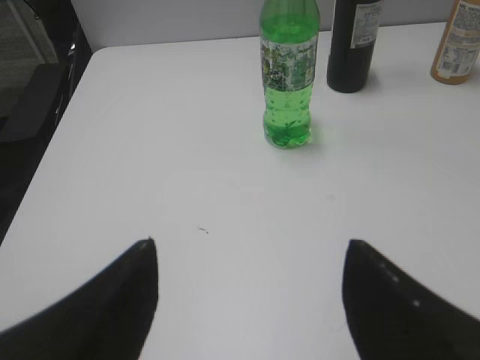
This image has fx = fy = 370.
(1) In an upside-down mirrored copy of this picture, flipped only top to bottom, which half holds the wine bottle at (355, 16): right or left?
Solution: right
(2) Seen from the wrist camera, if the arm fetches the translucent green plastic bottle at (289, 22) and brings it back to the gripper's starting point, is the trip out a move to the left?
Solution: no
